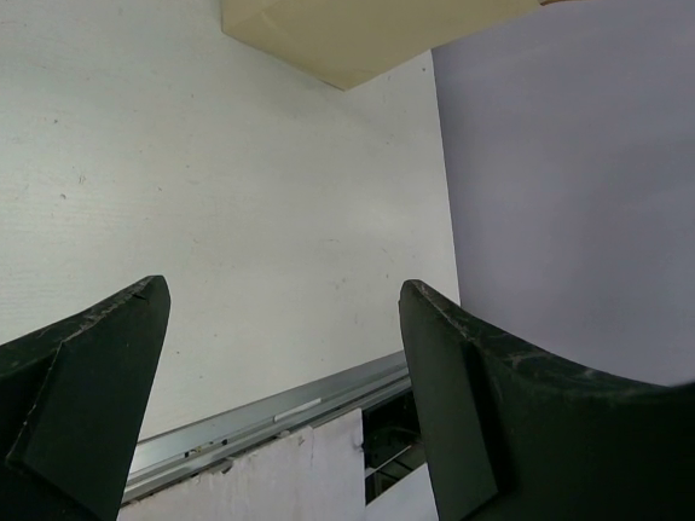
Lateral offset direction of the bag at (345, 10) relative to the TCP: left or right?
right
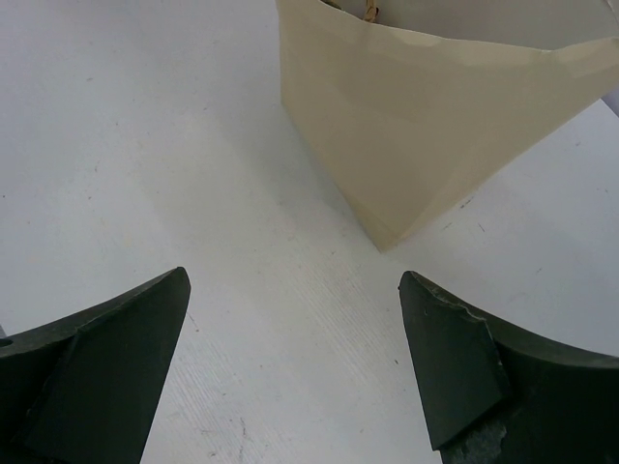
Lateral offset direction of the bag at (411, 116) relative to the TCP: left or right?
right
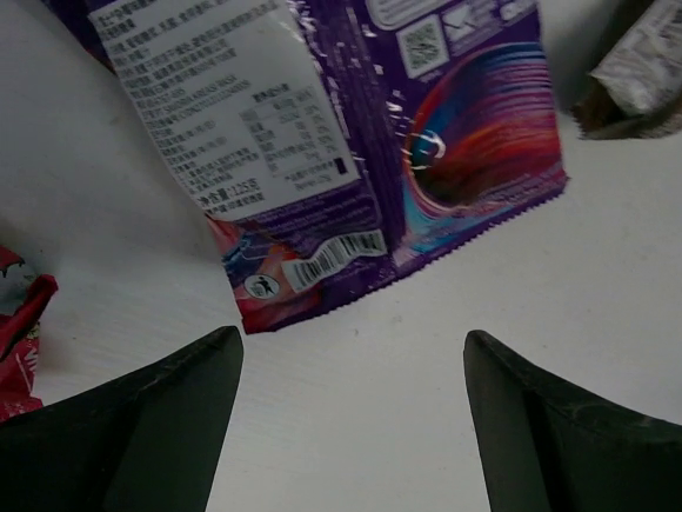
Lateral offset direction of the brown packet at (602, 120) relative to the TCP: left or right?
right
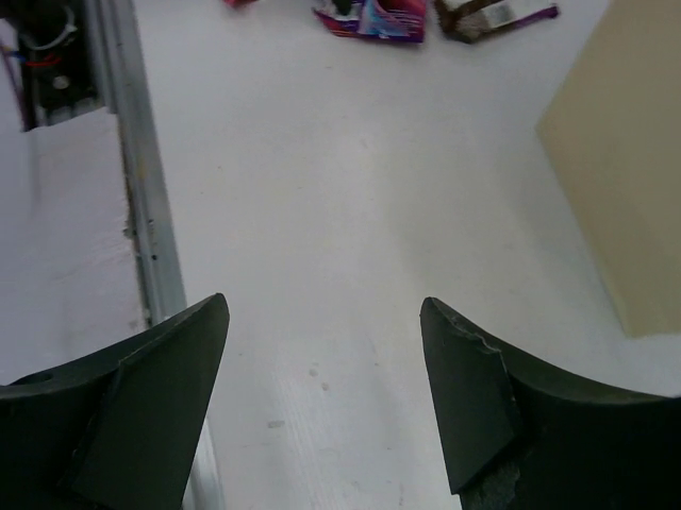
Lateral offset direction of the brown packet relative to the TCP: left or right?
right
